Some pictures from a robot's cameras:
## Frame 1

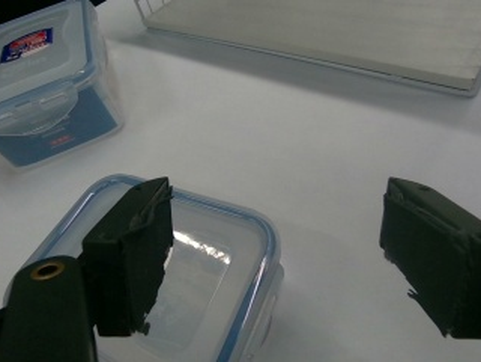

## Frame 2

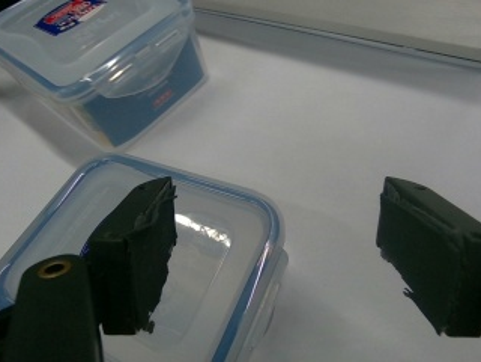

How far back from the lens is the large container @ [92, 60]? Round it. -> approximately 22 centimeters
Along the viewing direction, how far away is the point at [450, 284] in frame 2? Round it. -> approximately 7 centimeters
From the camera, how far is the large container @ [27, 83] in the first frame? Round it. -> approximately 27 centimeters
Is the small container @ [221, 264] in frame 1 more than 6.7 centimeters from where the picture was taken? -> yes
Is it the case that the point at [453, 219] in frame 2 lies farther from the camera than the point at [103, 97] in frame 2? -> no
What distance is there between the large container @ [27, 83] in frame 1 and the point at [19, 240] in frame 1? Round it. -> approximately 13 centimeters
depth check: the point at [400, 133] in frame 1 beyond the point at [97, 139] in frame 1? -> no
